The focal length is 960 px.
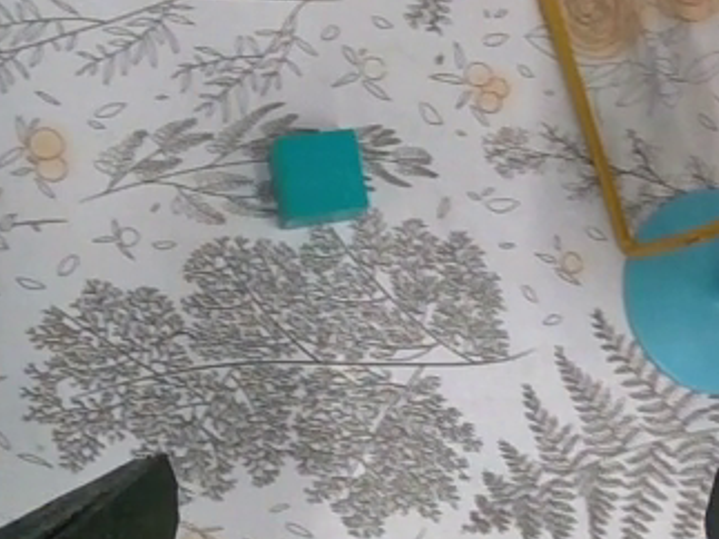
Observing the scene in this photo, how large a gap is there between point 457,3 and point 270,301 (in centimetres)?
12.2

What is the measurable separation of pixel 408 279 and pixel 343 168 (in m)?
0.05

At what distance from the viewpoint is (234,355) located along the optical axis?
0.31m

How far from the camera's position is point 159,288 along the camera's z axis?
1.011ft

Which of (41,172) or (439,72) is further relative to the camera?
(439,72)

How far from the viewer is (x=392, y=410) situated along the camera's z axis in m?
0.32

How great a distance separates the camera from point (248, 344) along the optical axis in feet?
1.02

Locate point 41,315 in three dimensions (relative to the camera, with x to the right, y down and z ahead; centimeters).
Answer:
(-9.6, 1.5, 30.1)

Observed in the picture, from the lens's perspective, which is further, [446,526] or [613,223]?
[613,223]

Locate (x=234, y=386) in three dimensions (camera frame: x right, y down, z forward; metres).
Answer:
(-0.039, 0.038, 0.308)

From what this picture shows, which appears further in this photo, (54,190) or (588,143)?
(588,143)

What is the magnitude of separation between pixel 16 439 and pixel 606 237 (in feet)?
0.68

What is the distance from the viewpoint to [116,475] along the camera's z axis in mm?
141

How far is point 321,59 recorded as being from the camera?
32.7cm

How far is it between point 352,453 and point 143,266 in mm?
89

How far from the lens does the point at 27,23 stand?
311 millimetres

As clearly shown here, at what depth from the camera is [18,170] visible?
0.30 metres

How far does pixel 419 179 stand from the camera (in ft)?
1.07

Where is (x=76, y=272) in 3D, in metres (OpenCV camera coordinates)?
(-0.086, 0.002, 0.304)

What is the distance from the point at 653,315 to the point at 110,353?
0.606 ft

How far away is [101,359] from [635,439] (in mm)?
183
